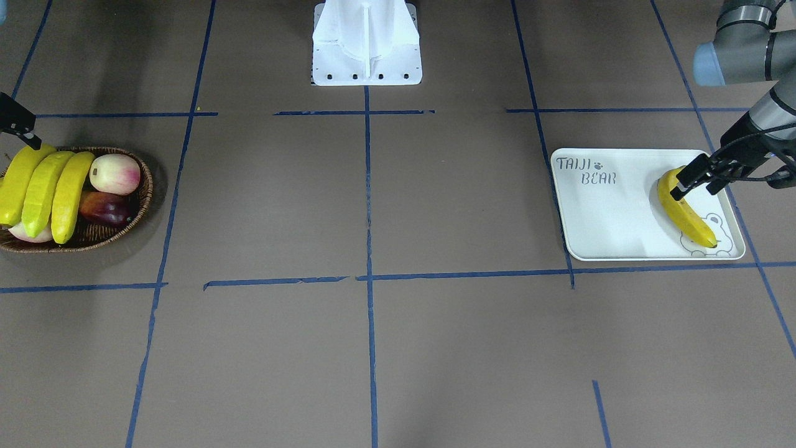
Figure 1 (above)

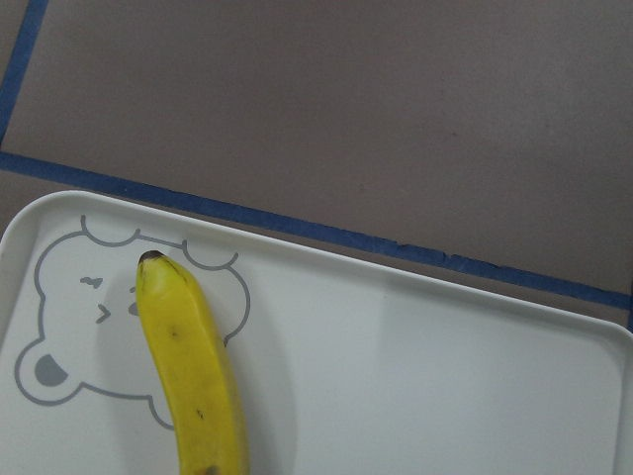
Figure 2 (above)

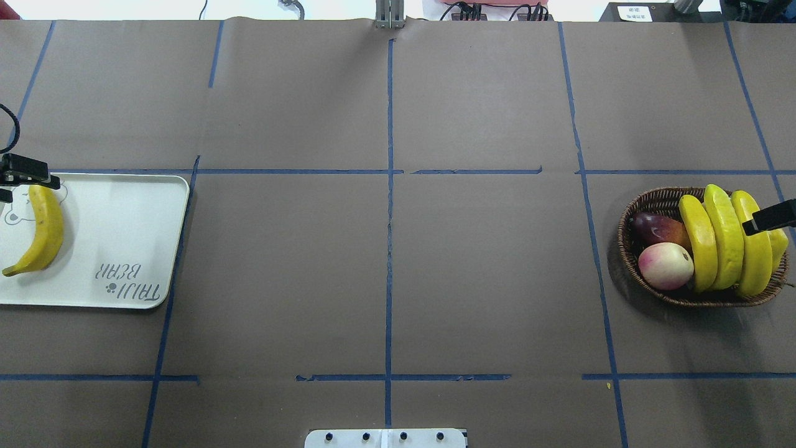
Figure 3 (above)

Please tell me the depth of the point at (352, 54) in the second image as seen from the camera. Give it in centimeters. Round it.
29
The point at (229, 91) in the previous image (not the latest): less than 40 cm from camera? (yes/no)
Yes
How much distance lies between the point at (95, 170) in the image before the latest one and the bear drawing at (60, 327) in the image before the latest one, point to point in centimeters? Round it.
9
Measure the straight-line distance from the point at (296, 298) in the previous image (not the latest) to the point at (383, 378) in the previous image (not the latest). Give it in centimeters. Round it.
7
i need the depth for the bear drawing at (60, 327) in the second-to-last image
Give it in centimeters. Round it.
24
